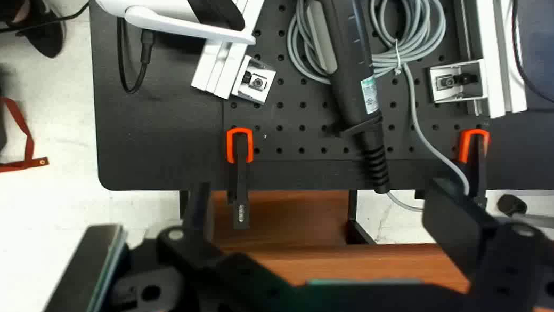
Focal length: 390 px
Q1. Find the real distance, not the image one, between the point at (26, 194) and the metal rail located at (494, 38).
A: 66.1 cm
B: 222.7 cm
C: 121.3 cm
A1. C: 121.3 cm

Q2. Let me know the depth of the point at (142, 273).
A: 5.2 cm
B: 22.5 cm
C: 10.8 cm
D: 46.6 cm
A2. C: 10.8 cm

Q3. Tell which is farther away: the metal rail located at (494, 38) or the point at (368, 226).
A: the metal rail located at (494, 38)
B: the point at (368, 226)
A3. B: the point at (368, 226)

